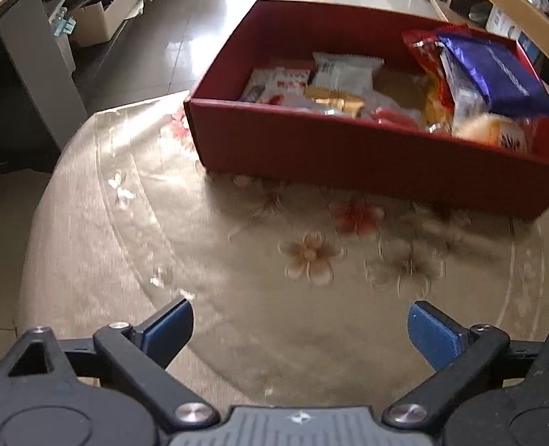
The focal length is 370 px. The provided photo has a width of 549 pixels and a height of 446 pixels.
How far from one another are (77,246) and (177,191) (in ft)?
0.284

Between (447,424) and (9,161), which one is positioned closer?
(447,424)

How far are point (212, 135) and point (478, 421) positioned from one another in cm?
22.7

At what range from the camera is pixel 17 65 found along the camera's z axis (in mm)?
338

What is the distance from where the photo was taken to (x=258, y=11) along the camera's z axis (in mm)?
313

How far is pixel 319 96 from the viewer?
27.4 centimetres

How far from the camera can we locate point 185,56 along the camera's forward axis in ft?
2.769

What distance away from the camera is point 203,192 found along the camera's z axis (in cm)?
25.9

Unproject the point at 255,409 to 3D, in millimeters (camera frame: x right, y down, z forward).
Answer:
(-4, 34, 61)

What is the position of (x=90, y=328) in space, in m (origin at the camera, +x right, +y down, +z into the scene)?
(-0.119, 0.068, 0.207)

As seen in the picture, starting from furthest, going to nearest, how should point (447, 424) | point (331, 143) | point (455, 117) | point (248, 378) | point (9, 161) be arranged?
point (9, 161), point (455, 117), point (331, 143), point (248, 378), point (447, 424)

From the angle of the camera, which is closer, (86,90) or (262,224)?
(262,224)

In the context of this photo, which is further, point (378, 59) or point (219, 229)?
point (378, 59)

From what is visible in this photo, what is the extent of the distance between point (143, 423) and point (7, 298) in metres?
0.612

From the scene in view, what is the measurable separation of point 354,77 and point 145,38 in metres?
0.865

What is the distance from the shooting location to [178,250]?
236 mm

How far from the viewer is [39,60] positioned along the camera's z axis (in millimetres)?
386

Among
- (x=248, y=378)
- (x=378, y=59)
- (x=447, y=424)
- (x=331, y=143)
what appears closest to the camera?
(x=447, y=424)

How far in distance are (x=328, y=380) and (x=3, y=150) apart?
1.823 ft

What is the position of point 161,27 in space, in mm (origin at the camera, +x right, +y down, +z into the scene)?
(-349, -585, 949)

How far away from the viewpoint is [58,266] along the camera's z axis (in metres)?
0.231

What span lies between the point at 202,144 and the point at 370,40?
20.6 centimetres

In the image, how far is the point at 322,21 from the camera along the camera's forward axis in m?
0.319
